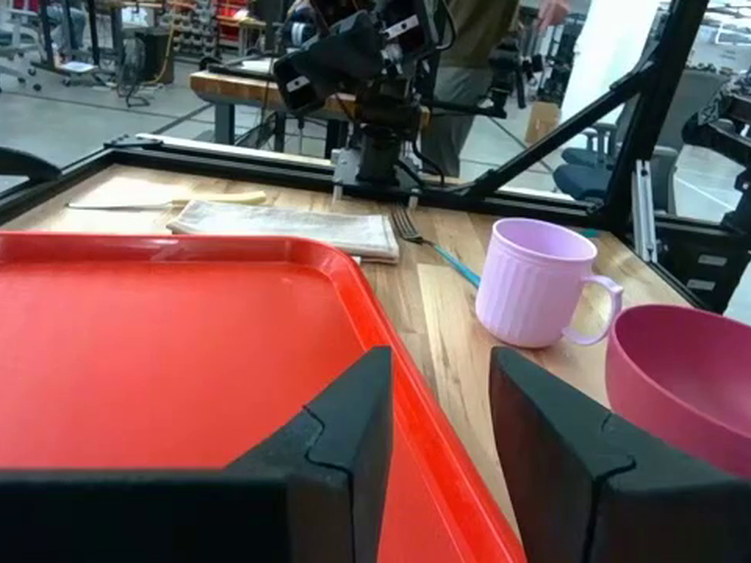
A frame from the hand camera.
Only counting the approach direction, the tray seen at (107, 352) is forward of the fingertip plane by 0.21 meters.
Only counting the approach direction, the mug is forward of the fingertip plane by 0.28 meters.
The arm's lateral step to align the jaws with the tray is 0.21 meters to the left.
